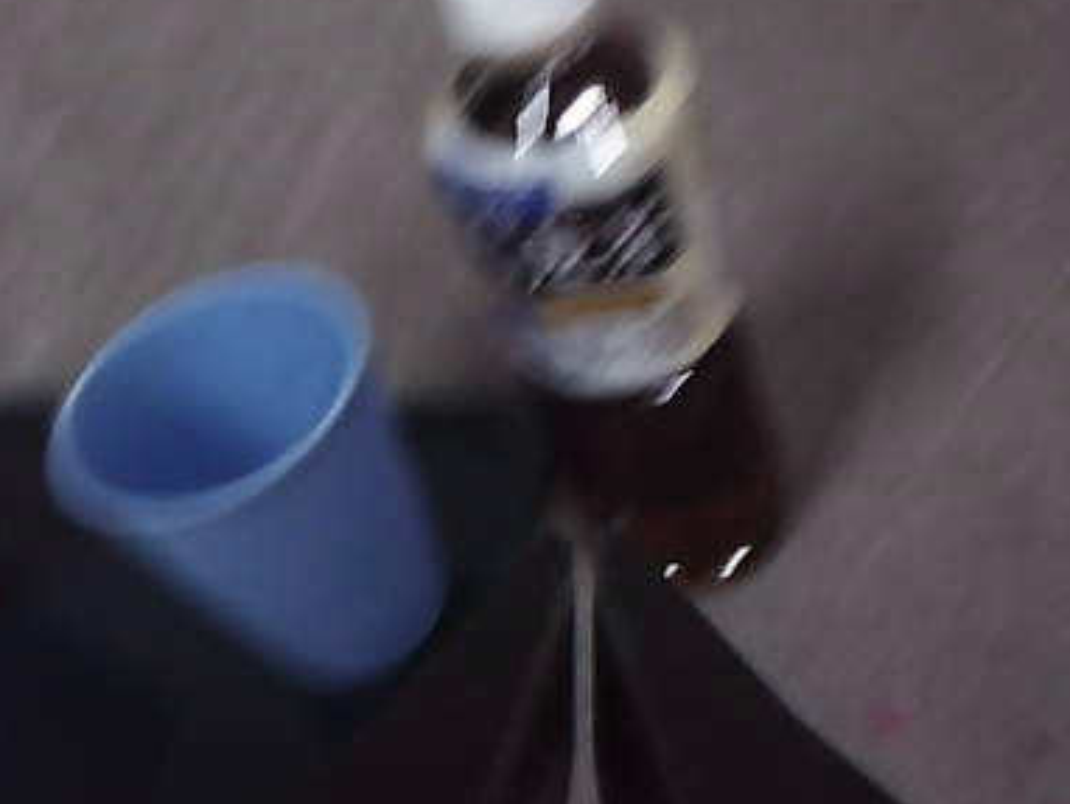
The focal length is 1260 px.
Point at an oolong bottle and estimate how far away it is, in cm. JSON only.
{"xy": [598, 245], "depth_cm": 26.1}
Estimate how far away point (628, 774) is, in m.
0.099
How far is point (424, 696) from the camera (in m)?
0.089
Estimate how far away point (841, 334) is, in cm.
43.4
